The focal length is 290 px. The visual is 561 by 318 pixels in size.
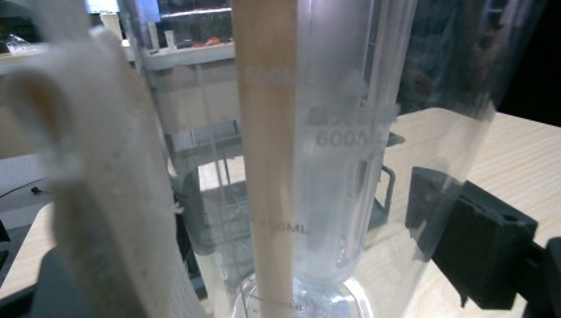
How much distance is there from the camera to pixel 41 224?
343 mm

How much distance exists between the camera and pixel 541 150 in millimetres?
444

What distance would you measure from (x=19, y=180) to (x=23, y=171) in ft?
0.414

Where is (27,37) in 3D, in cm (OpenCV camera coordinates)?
(-131.9, -63.1, 148.5)

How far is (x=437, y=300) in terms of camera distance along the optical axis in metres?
0.233

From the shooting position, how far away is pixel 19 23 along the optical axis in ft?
4.847

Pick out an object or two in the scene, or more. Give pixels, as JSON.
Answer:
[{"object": "transparent cup wall", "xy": [343, 133]}]

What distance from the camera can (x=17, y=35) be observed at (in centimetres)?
146.4

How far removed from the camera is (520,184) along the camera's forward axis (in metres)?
0.368

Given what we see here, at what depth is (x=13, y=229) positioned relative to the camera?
4.384 ft

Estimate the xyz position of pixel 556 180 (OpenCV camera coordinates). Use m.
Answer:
(0.359, 0.028, 0.372)

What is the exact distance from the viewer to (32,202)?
1.532 meters
